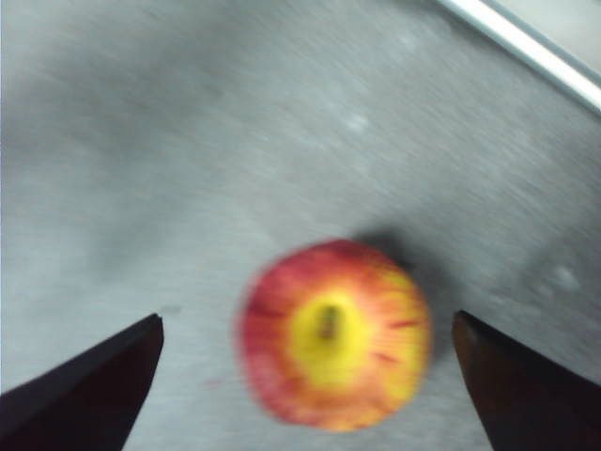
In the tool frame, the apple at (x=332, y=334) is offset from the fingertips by 7 mm to the right, 14 mm down and 15 mm forward.
